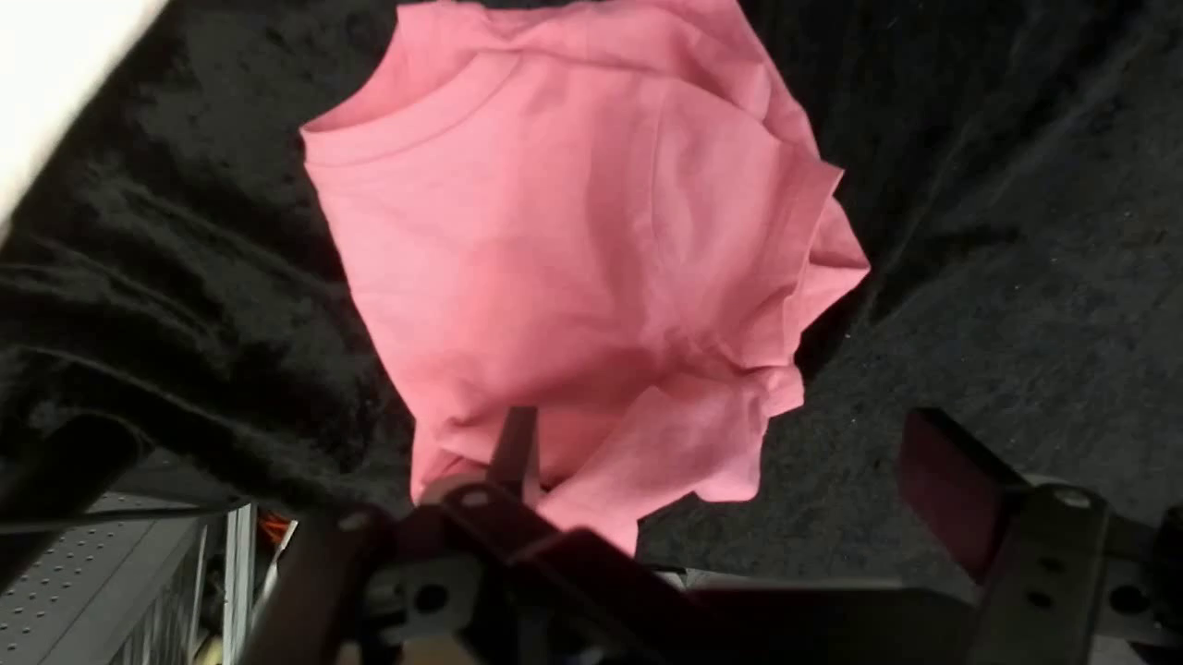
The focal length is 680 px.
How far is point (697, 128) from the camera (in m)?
0.24
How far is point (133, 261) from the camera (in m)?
0.26
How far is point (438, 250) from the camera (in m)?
0.24
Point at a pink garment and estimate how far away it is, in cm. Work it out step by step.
Pixel: (527, 249)
Endpoints: (367, 328), (840, 177)
Span in the image = √((840 − 367)² + (328 − 177)²) = 497 px
Physical span ≈ 18.7 cm
Depth = focal length × physical span / span in the image = 680 × 18.7 / 497 = 25.6 cm
